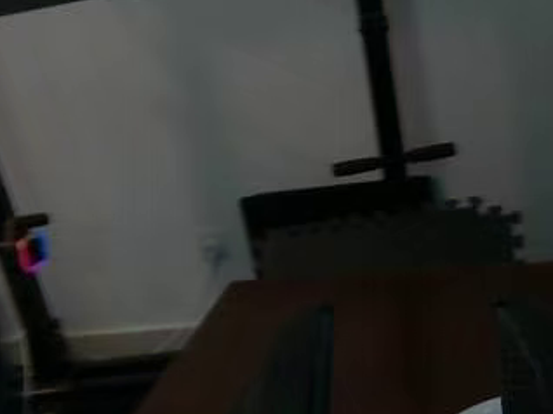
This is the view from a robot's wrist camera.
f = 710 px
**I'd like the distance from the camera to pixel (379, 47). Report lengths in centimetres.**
119.8 centimetres

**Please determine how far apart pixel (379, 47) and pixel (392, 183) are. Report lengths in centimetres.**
25.4 centimetres

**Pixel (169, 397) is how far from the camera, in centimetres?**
52.2 centimetres

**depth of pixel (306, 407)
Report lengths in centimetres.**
7.8 centimetres

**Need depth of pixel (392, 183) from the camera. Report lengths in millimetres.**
1301 millimetres

